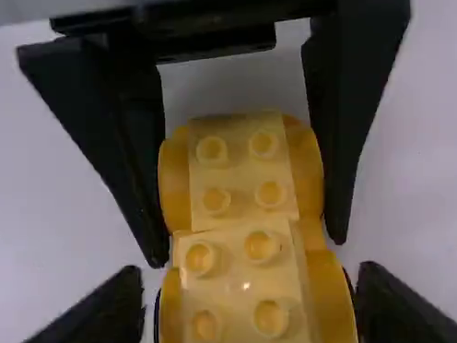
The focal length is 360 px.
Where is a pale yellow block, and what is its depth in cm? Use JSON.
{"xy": [249, 317], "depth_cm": 9.1}
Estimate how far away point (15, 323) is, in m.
0.137
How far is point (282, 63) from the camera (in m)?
0.178
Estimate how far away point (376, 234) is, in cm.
13.9
